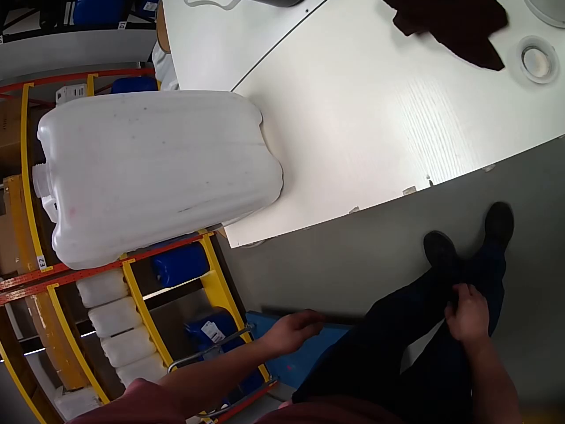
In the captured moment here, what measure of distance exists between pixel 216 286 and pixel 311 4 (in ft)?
7.153

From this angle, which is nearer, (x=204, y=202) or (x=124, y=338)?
(x=204, y=202)

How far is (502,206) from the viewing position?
0.733 metres

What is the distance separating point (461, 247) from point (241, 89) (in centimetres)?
87.7

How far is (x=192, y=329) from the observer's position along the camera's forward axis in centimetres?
200.9

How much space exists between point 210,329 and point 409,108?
213.7 cm

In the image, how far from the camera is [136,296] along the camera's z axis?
169.0cm

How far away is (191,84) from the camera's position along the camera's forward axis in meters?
0.652

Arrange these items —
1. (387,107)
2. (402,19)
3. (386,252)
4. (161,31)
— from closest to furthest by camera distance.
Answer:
(402,19)
(387,107)
(161,31)
(386,252)

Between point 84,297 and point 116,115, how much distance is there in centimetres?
184.9

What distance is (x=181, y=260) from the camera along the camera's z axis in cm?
213.0

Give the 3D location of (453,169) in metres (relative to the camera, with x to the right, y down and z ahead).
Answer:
(0.207, -0.048, 0.280)

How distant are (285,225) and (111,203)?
0.326 meters

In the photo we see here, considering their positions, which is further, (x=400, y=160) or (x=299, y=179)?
(x=299, y=179)

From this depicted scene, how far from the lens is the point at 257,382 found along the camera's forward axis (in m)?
2.009

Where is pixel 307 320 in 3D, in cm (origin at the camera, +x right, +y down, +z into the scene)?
(4.9, 21.3, 50.4)

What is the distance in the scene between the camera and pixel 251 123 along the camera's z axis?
16.99 inches

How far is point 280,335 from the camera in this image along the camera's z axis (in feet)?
1.537

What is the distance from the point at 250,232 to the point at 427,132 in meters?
0.428

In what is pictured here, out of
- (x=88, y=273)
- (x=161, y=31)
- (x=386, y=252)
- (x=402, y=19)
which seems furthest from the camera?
(x=88, y=273)

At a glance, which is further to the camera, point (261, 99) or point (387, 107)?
point (261, 99)

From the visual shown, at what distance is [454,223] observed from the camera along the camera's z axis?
835mm

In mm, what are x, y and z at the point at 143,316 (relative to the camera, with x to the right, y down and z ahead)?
(-1032, 798, 1731)
